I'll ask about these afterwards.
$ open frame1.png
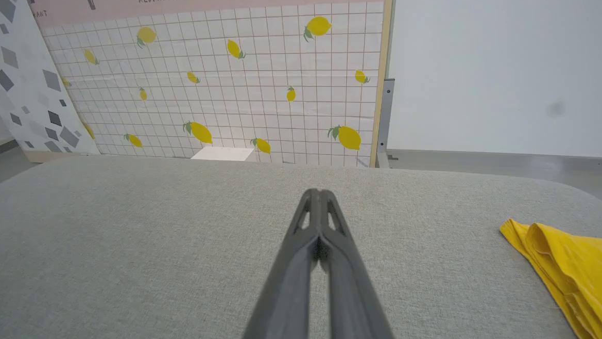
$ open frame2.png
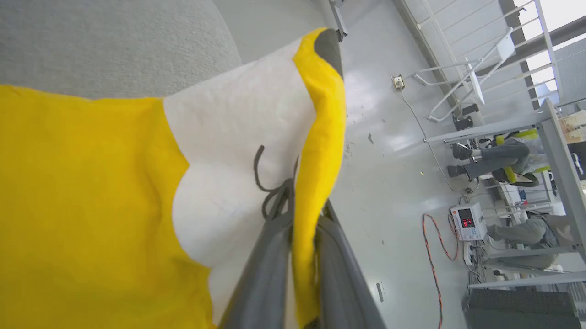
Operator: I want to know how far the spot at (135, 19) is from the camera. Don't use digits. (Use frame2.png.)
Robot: one hundred seventy-six millimetres
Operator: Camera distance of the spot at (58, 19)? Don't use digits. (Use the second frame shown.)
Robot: one hundred thirty-five millimetres
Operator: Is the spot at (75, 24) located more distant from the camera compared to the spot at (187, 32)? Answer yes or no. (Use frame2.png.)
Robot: no
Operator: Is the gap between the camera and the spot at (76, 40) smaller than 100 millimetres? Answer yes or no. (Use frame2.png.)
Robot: no
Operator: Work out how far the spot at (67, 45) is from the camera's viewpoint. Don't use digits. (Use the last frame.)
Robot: one hundred thirty-five millimetres
